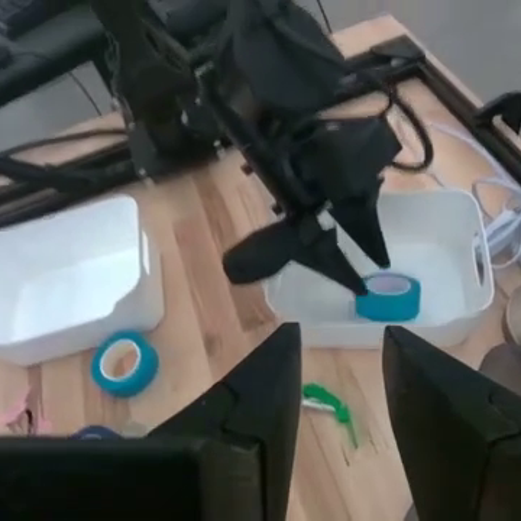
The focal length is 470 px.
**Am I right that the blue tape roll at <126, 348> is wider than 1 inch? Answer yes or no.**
yes

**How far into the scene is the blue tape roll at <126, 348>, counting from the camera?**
about 19.4 inches

